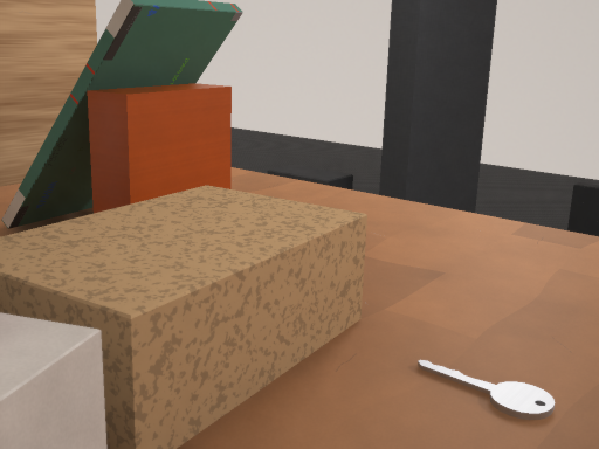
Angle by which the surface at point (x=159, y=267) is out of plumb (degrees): 90
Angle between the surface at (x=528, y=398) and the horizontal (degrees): 0
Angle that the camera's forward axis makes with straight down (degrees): 74
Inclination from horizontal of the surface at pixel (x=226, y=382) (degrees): 90
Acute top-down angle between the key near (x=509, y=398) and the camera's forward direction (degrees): 60
